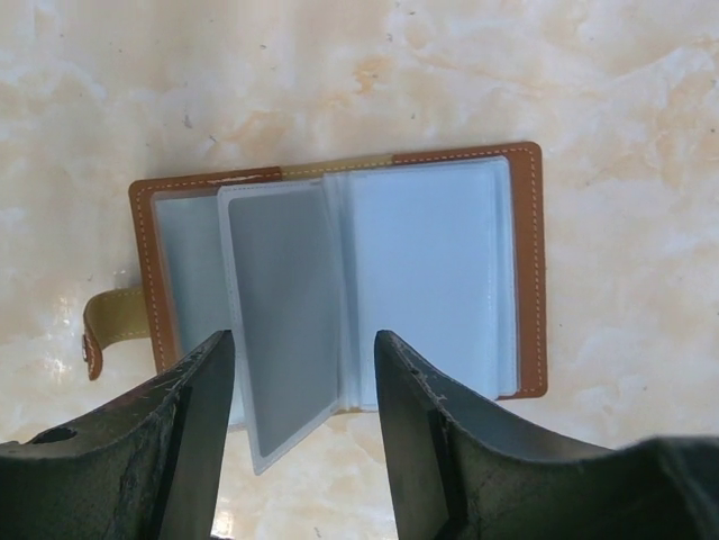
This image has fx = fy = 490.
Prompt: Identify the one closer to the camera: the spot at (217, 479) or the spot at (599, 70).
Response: The spot at (217, 479), it seems.

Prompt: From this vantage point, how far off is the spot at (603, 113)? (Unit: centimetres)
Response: It's 19.7 centimeters away.

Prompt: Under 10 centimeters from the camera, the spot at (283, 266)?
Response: No

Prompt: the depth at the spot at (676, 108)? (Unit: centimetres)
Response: Approximately 19.9 centimeters.

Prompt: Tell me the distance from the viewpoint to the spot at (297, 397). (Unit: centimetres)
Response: Its depth is about 17.2 centimeters.

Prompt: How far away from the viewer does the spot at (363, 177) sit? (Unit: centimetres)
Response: About 18.5 centimeters.

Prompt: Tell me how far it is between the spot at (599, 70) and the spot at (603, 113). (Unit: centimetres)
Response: Best guess: 1.6 centimeters.

